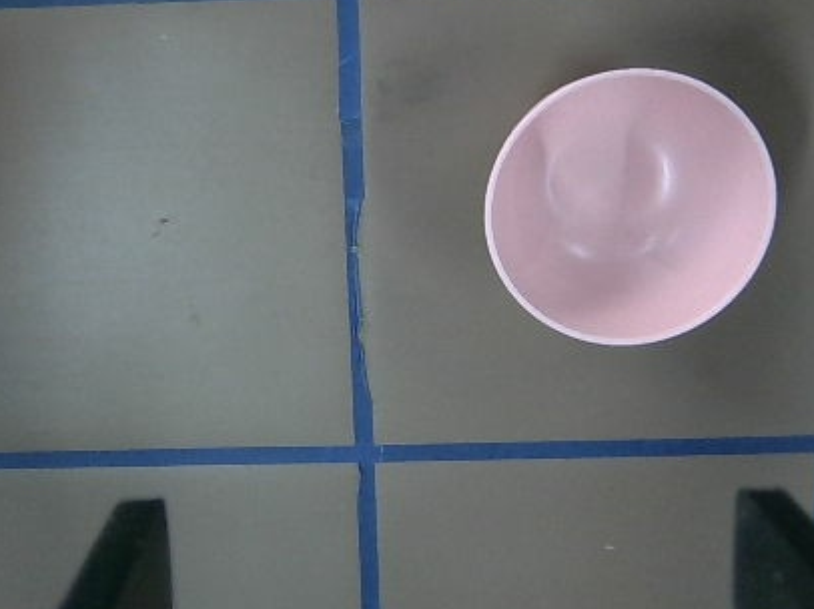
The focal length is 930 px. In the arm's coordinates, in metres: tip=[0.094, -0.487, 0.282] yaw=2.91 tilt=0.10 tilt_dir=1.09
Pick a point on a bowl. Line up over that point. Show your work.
Bowl: at (632, 205)
Spot straight below the gripper: (421, 180)
Error right in the picture ≈ 0.100 m
Error up in the picture ≈ -0.013 m
Picture right, in the arm's axes = (cos(yaw), sin(yaw)) = (cos(2.91), sin(2.91)) = (-0.973, 0.230)
Picture up, in the arm's axes = (-sin(yaw), cos(yaw)) = (-0.230, -0.973)
Move = error right × picture right + error up × picture up = 0.100 × (-0.973, 0.230) + (-0.013) × (-0.230, -0.973) = (-0.094, 0.036) m
Goal = tip + move = (0.094, -0.487) + (-0.094, 0.036) = (0.000, -0.451) m
Length of the move = √((-0.094)² + 0.036²) = 0.101 m
Lined up before the move (within 0.02 m)? 0.101 ≥ 0.02, so no
